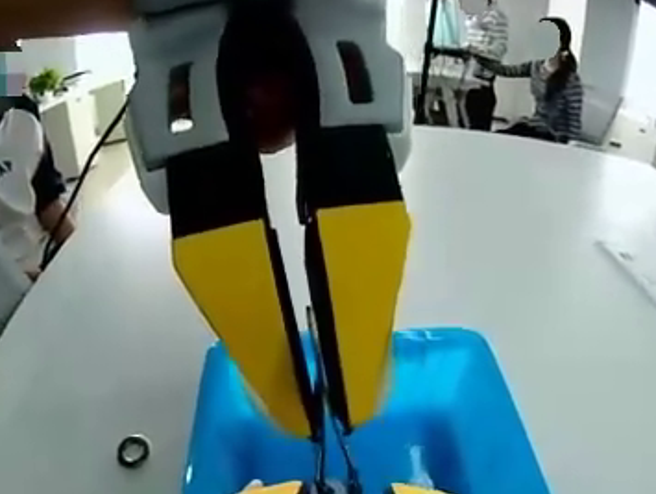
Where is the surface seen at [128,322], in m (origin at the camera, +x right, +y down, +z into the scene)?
(-0.141, 0.048, 0.245)

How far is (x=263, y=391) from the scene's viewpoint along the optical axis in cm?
7.5

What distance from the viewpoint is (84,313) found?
253mm

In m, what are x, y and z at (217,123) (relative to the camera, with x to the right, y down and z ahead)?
(-0.027, -0.031, 0.090)

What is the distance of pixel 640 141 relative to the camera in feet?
7.530

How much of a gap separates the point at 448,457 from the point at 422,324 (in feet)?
0.330

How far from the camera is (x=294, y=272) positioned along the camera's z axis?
0.972ft

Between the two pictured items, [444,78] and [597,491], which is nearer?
[597,491]

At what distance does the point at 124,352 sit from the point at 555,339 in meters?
0.290

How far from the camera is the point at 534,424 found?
175 millimetres

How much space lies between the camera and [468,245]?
337 mm

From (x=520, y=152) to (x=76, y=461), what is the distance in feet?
2.435

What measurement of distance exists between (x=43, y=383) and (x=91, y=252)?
0.165 metres

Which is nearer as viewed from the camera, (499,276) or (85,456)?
(85,456)

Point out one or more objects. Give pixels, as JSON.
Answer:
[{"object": "thin dark tweezers", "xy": [320, 474]}]

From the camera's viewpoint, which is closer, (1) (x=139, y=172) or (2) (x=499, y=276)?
(1) (x=139, y=172)

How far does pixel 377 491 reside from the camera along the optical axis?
0.146 metres

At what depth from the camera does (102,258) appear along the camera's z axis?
0.319 metres
